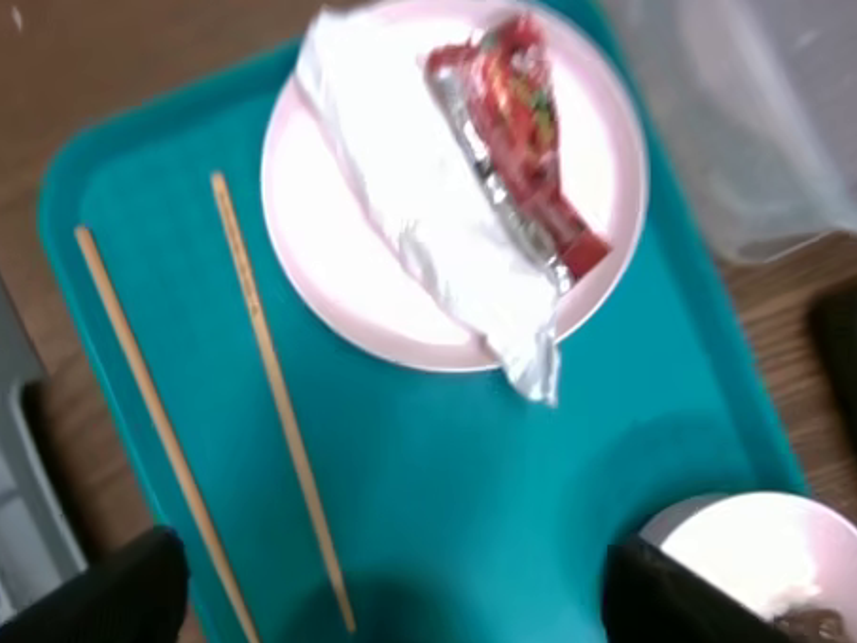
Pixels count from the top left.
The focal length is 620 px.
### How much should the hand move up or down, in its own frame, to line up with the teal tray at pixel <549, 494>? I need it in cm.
down 14.0 cm

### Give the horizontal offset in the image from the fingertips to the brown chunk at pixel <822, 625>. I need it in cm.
right 20.4 cm

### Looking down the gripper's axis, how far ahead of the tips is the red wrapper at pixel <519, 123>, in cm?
25.1 cm

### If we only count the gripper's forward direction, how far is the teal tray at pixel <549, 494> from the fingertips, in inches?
7.2 in

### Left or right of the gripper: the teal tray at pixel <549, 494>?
right

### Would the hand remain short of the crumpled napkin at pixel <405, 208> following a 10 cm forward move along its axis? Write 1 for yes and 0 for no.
1

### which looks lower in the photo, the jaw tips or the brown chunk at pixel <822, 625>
the brown chunk at pixel <822, 625>

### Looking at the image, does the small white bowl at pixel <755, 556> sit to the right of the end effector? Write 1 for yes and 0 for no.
1

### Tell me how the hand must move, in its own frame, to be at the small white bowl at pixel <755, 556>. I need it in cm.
right 17.4 cm, down 15.1 cm, forward 14.9 cm

